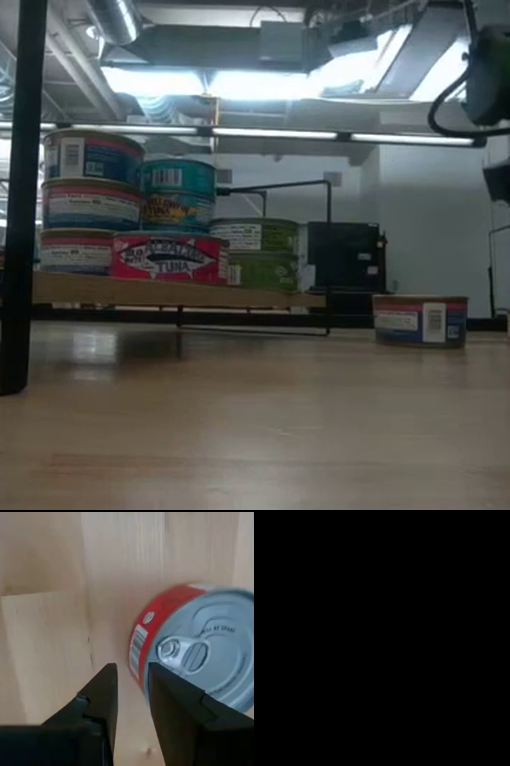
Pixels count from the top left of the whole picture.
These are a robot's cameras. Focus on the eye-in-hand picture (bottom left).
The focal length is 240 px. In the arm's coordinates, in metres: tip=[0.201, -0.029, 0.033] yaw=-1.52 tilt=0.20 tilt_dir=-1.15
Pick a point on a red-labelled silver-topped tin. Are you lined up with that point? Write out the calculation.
Red-labelled silver-topped tin: at (209, 648)
Where the gripper would land: (111, 644)
Error right in the picture ~ 0.048 m
Error up in the picture ~ 0.004 m
Picture right, in the arm's axes = (cos(yaw), sin(yaw)) = (cos(-1.52), sin(-1.52)) = (0.051, -0.999)
Picture up, in the arm's axes = (-sin(yaw), cos(yaw)) = (0.999, 0.051)
Move = error right * picture right + error up * picture up = 0.048 * (0.051, -0.999) + 0.004 * (0.999, 0.051) = (0.006, -0.048) m
Goal = tip + move = (0.201, -0.029) + (0.006, -0.048) = (0.207, -0.077) m
Distance to move = sqrt(0.006**2 + (-0.048)**2) = 0.048 m
Lined up (within 0.02 m)? 0.048 >= 0.02, so no
